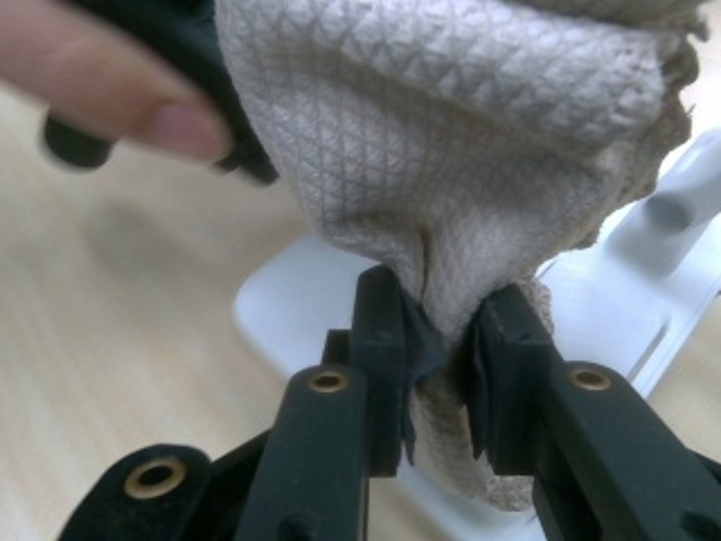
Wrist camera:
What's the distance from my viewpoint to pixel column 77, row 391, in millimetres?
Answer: 172
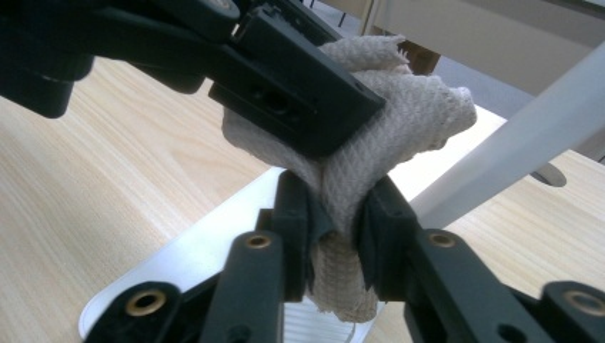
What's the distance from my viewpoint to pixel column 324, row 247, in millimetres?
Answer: 89
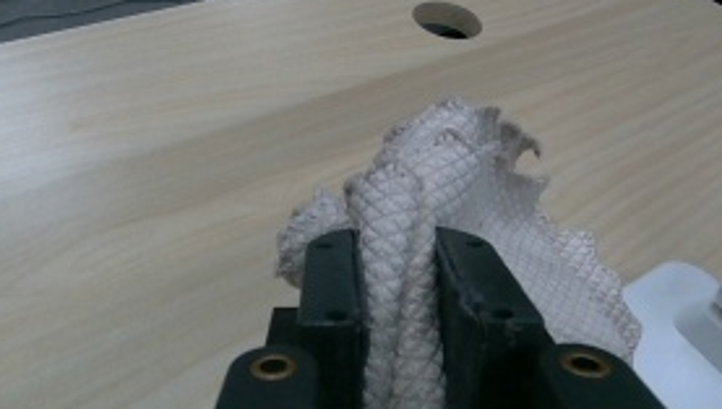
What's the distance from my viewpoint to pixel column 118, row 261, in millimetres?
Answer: 225
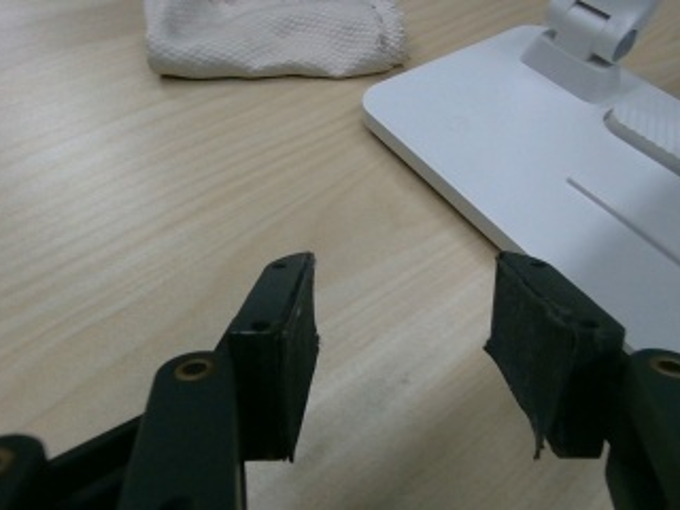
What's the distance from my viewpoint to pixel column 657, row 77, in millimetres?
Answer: 245
